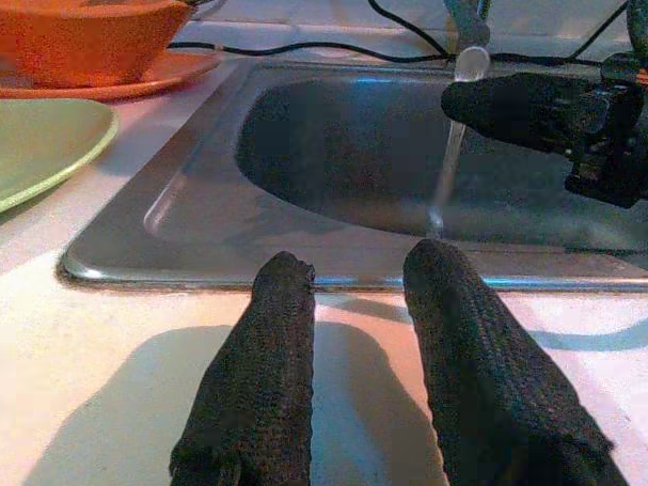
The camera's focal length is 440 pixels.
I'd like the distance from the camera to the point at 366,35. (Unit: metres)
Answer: 0.516 m.
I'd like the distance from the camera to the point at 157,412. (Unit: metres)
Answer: 0.101 m.
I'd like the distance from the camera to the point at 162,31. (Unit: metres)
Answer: 0.320 m.
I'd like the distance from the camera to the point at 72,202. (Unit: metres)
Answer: 0.180 m.
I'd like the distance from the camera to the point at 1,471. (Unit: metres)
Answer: 0.088 m.
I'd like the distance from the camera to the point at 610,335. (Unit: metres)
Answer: 0.127 m.
